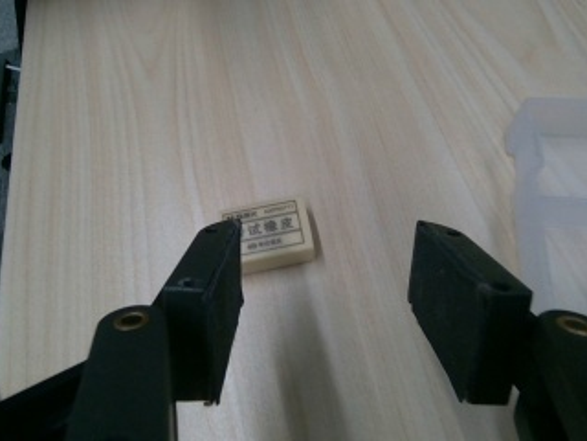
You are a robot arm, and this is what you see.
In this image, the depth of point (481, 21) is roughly 194 millimeters.
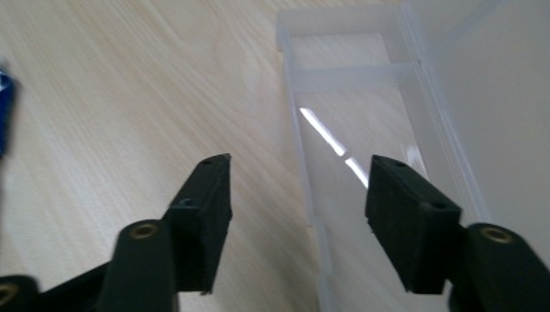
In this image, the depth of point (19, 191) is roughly 141 millimeters.
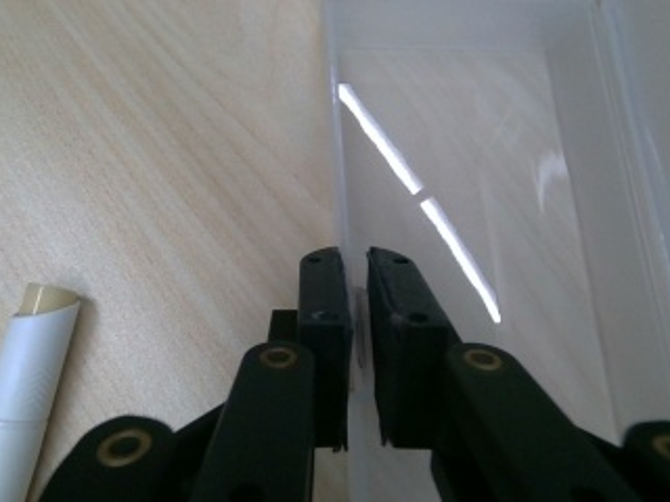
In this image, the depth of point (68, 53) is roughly 121 millimeters.
